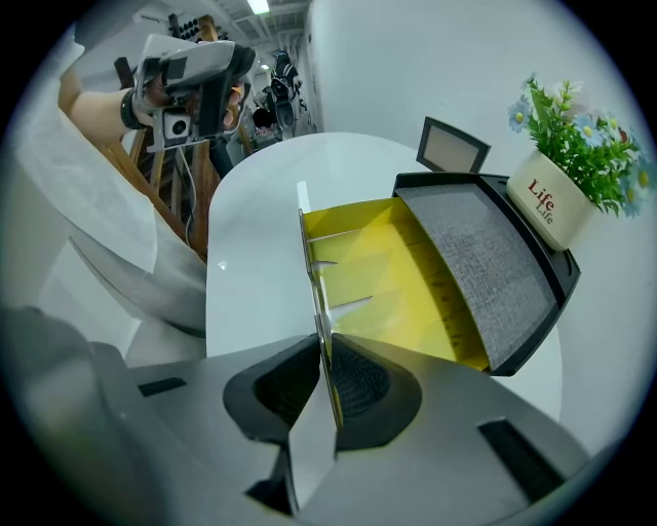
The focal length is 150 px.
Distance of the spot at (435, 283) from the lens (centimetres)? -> 15.0 cm
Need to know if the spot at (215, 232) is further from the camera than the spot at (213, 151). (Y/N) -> N
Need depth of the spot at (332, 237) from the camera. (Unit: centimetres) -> 18.9 cm
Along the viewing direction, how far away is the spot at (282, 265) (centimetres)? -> 19.1 cm
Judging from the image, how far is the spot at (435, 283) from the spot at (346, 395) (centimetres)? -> 14.1 cm
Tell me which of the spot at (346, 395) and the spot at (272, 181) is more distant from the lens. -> The spot at (272, 181)
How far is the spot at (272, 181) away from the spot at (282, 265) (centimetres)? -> 21.7 cm
